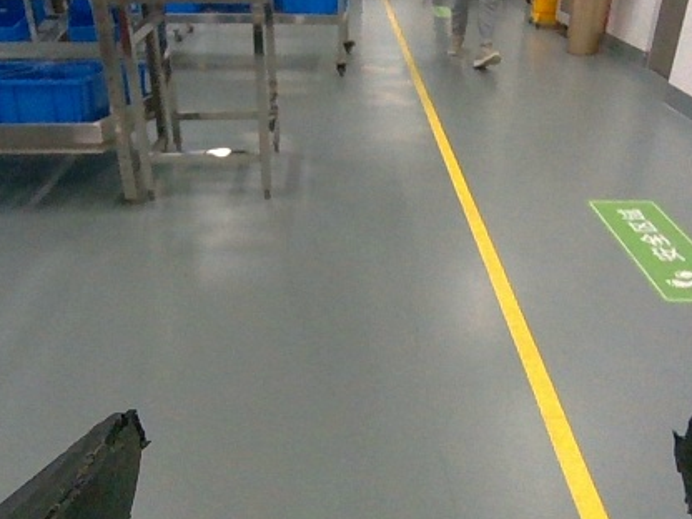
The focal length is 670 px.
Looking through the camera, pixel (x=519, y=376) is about 1.686 metres away.
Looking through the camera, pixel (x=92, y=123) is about 2.347 metres away.
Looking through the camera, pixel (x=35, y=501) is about 0.076 metres away.
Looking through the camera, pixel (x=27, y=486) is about 0.078 metres away.
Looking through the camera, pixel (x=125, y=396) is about 1.613 metres away.
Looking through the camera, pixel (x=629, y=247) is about 2.330 metres away.
